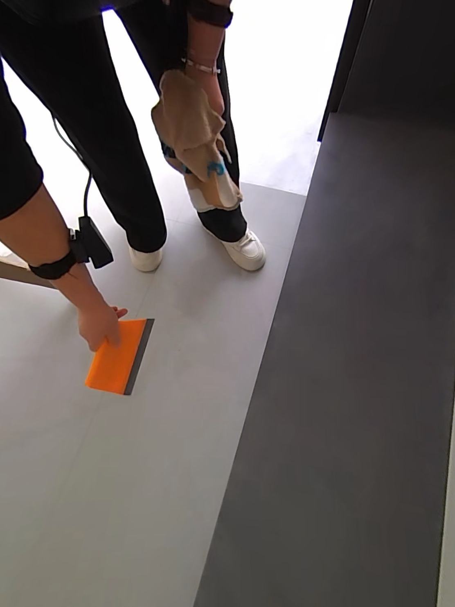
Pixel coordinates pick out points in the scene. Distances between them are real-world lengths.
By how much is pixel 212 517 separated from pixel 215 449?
16.4 cm

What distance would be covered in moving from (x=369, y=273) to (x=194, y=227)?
61.2cm

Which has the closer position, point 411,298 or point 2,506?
point 411,298

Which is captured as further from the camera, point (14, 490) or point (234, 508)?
point (14, 490)

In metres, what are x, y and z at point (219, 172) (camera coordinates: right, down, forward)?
(-0.016, -0.252, 0.573)

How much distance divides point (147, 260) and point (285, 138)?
66.9 cm

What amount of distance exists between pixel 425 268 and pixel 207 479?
76.6 cm

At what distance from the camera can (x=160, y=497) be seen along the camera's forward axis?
2.752 feet

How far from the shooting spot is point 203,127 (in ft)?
1.526

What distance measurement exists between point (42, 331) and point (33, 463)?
1.630 ft

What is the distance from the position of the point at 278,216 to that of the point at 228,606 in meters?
1.030

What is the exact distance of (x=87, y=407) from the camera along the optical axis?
4.152 ft

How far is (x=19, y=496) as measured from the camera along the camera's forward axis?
1038 mm

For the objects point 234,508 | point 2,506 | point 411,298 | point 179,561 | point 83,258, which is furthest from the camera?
point 2,506

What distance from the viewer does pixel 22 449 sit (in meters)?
1.116

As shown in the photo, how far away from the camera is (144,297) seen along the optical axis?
3.137ft

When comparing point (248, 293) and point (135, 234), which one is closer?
point (135, 234)

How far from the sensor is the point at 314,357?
1.907 ft

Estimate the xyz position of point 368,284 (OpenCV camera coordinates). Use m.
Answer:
(0.299, -0.041, 0.634)

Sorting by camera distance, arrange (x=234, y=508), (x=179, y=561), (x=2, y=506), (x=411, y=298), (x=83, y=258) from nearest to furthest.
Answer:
(x=83, y=258)
(x=234, y=508)
(x=411, y=298)
(x=179, y=561)
(x=2, y=506)

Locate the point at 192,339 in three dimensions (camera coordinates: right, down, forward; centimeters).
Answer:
(-11.5, 11.7, 97.5)

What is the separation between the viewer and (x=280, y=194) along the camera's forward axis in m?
1.101

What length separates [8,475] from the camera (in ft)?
3.449
